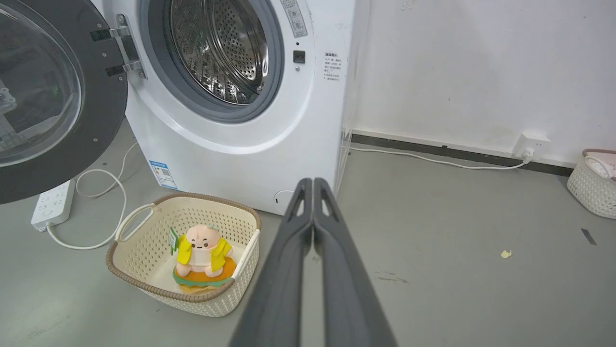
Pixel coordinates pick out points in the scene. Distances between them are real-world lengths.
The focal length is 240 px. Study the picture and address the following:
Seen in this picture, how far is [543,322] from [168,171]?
3.522 feet

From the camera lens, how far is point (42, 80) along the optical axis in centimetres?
42.4

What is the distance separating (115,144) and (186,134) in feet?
2.441

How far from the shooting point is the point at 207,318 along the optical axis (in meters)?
0.519

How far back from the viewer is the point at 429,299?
55.8 cm

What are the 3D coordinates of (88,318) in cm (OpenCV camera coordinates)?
(-49.7, 33.7, 51.0)

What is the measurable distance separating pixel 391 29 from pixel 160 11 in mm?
696

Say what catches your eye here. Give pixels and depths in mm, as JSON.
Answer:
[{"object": "power strip", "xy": [53, 204], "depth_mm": 746}]

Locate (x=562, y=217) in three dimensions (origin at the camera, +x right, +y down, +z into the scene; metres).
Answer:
(0.866, 0.156, 0.750)

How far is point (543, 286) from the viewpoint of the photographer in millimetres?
571

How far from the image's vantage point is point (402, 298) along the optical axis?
1.843ft

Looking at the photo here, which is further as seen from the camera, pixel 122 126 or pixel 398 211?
pixel 122 126

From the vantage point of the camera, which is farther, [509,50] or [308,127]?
[509,50]

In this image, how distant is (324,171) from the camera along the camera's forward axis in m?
0.562

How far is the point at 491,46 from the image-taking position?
748mm

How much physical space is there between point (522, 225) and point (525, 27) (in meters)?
0.621

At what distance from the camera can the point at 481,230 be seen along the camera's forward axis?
0.716m

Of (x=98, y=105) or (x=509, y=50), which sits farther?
(x=509, y=50)
